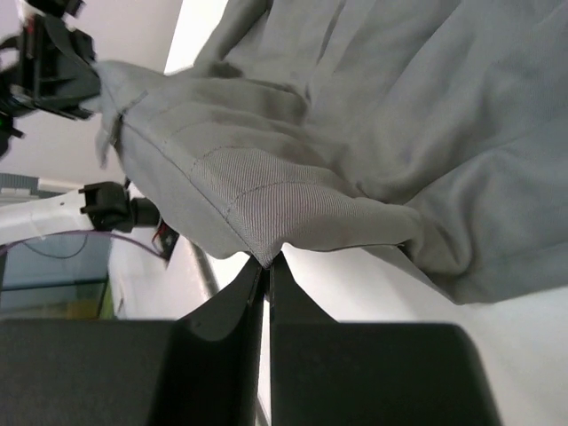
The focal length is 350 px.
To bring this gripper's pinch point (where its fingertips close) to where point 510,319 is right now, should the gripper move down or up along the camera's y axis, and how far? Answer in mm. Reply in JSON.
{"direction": "down", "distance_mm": 47}

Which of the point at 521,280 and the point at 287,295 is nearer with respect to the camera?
the point at 287,295

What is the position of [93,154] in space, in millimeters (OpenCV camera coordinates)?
(-531, -177, 960)

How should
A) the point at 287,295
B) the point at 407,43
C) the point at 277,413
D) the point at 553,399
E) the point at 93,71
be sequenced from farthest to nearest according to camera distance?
1. the point at 93,71
2. the point at 407,43
3. the point at 553,399
4. the point at 287,295
5. the point at 277,413

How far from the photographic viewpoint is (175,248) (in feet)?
2.22

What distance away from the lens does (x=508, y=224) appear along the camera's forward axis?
0.21 meters

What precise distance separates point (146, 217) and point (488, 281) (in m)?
0.62

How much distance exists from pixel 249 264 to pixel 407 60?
235 millimetres

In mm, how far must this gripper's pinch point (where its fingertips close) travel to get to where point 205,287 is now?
447

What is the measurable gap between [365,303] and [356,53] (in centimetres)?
22.0

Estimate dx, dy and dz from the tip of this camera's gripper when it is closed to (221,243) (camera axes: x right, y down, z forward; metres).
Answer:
(-0.022, -0.005, 0.009)

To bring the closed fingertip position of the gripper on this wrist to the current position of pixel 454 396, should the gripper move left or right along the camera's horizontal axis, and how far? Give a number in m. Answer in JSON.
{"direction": "right", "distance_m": 0.021}

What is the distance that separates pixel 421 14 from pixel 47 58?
376mm

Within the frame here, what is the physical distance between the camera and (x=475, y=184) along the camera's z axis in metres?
0.22

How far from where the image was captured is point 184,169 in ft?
0.56

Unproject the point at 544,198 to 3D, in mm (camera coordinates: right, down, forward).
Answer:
(146, -11, 192)

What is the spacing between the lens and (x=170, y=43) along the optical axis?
0.79m

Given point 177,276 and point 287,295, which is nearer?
point 287,295

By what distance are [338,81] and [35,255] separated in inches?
183.78

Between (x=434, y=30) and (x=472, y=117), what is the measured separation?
81mm

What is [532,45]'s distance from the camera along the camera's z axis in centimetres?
20.0

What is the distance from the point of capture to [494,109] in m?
0.22

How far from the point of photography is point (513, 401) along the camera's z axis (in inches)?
8.41

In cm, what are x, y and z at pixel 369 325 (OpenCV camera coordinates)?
(0.8, 1.0, 3.3)

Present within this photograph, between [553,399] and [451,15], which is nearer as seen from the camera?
[553,399]

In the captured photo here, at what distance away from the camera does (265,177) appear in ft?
0.51

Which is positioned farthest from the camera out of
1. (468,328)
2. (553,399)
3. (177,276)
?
(177,276)
